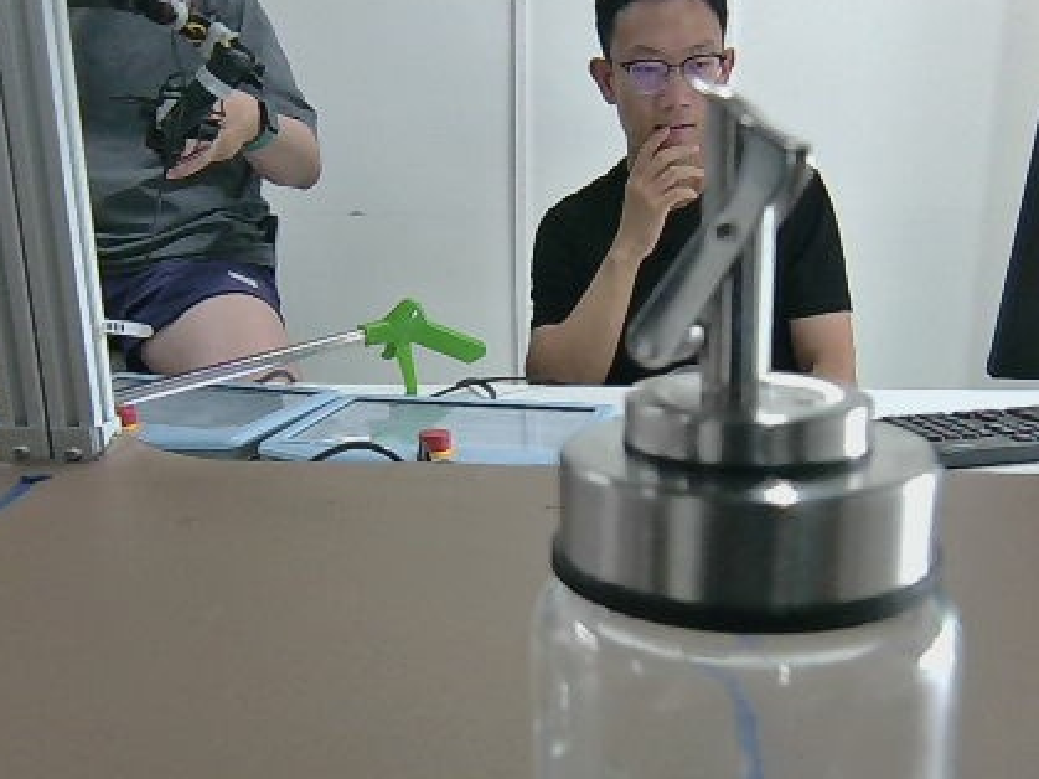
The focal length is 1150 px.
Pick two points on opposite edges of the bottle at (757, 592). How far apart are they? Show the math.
Actual size ≈ 5.1 cm
Endpoints: (544, 592), (941, 592)
Size in pixels = 941 - 544 = 397 px
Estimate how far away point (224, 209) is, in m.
1.744
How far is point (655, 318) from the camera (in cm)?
14.9
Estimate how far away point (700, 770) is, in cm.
13.9
